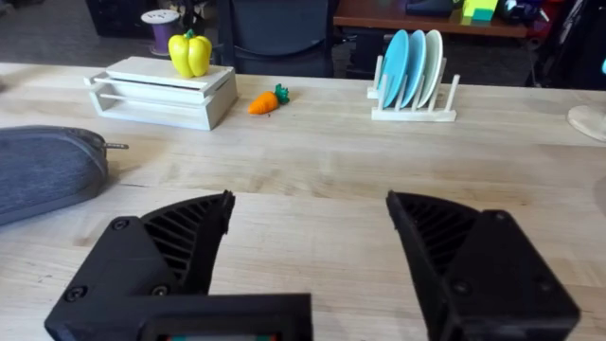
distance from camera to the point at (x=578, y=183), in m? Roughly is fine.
approx. 0.43 m
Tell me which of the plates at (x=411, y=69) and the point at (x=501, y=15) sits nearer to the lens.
the plates at (x=411, y=69)
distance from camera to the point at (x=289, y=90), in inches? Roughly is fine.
approx. 24 in
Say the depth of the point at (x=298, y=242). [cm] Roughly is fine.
approx. 35 cm
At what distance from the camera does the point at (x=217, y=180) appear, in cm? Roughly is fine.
approx. 43 cm
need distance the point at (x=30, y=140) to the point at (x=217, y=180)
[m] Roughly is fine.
approx. 0.19 m
